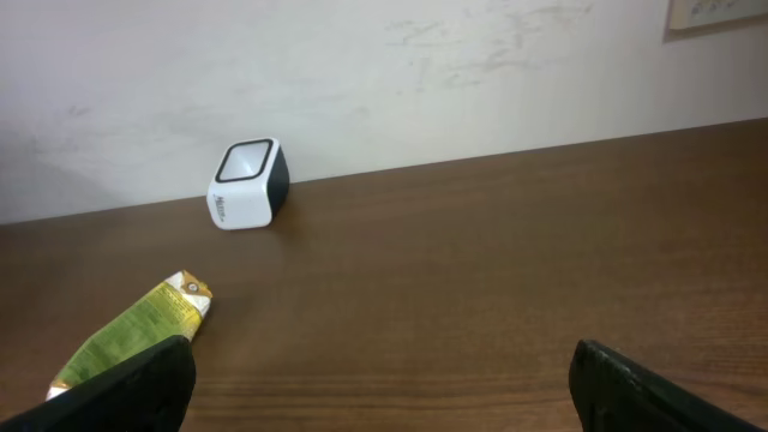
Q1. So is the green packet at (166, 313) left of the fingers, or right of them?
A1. I'm going with left.

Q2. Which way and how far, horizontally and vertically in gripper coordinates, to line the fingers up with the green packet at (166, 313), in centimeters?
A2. It's 19.0 centimeters to the left and 15.0 centimeters down.

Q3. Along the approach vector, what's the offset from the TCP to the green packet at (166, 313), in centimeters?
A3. 20.0 centimeters.

